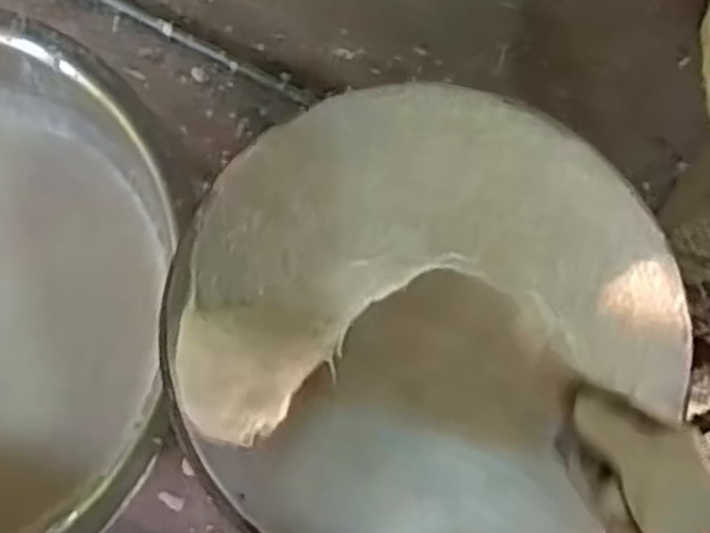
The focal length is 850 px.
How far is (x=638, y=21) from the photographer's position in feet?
5.480

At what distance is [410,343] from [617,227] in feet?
0.625

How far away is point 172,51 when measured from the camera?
5.266 ft

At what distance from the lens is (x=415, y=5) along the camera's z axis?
1649 millimetres

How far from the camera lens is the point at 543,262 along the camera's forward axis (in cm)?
66.6

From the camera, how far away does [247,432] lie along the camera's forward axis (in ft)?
2.064

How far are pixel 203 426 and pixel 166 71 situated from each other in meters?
1.127

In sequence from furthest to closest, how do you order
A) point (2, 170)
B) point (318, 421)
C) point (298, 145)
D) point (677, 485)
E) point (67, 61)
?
1. point (2, 170)
2. point (67, 61)
3. point (298, 145)
4. point (318, 421)
5. point (677, 485)

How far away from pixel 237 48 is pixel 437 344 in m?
1.116

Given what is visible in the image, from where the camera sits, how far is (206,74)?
159.4cm

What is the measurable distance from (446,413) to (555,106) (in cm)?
112.4

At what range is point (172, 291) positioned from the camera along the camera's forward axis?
2.174ft

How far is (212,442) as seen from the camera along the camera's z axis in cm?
63.1

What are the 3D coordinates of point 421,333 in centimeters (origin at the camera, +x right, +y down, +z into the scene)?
(4.9, 5.0, 64.8)

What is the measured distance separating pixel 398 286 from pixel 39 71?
0.429 m

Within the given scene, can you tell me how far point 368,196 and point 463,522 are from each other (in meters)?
0.254

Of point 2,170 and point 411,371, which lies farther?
point 2,170

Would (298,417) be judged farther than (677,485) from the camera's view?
Yes

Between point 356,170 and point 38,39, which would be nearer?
point 356,170

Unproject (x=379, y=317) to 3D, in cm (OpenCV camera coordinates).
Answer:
(1.8, 3.8, 65.1)

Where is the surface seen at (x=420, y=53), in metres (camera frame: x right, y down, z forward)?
(0.124, -0.411, 1.624)

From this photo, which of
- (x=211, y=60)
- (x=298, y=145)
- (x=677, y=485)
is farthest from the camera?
(x=211, y=60)

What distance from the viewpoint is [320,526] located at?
61.5 centimetres
